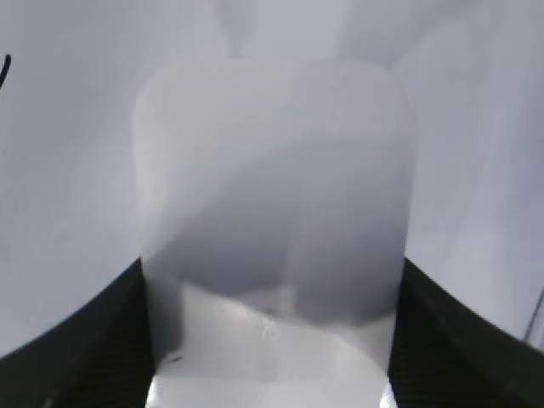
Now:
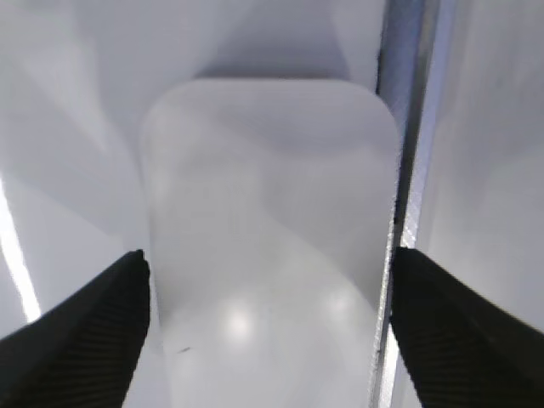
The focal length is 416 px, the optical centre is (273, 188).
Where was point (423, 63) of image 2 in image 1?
out of view
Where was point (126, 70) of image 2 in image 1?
[459, 110]
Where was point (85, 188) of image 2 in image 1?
[399, 174]
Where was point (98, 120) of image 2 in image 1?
[429, 134]
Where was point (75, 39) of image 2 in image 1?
[441, 87]
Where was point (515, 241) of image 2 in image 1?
out of view
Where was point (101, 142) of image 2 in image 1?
[423, 148]
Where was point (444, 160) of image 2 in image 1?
out of view
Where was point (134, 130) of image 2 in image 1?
[445, 145]
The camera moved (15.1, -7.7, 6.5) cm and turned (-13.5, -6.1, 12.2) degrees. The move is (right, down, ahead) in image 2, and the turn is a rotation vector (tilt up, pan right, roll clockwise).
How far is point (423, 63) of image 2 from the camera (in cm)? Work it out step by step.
Match in image 1: out of view, so can't triangulate
Depth by eye ≈ 13.5 cm
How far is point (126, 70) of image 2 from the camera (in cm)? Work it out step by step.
Match in image 1: (459, 110)
Lens distortion: small
With the camera's turn undone = (459, 110) rotated by (13.5, 6.1, -12.2) degrees = (500, -56)
Shift in x = 500 - 126 = 374 px
Pixels from centre = 500 - 273 = 227 px
Depth = (focal length * move right - pixels from centre * move ahead) / shift = (416 * 15.1 - 227 * 6.5) / 374 = (6281.6 - 1475.5) / 374 = 4806.1 / 374 = 12.9 cm
